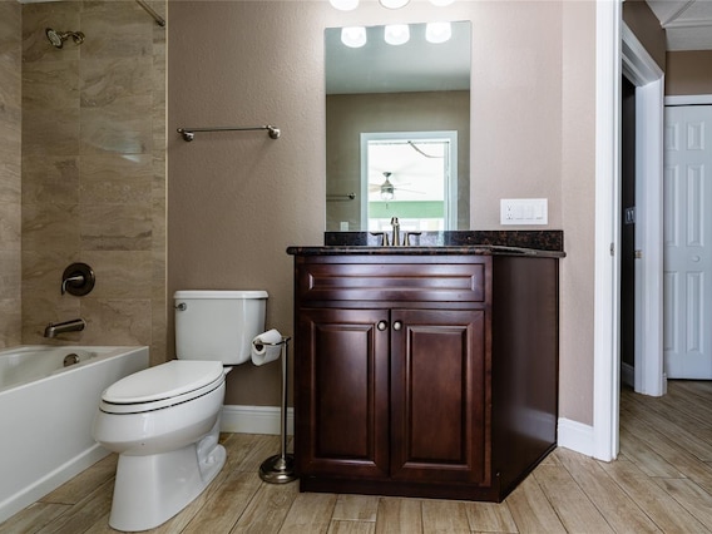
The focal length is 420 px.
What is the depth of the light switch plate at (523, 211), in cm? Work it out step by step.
Edge pixels: (499, 212), (548, 211)
Real span ≈ 21.9 cm
Span in pixels = √((548 - 499)² + (212 - 211)²) = 49 px
Distance from the camera = focal length × real span / span in pixels = 420 × 21.9 / 49 = 187.7 cm
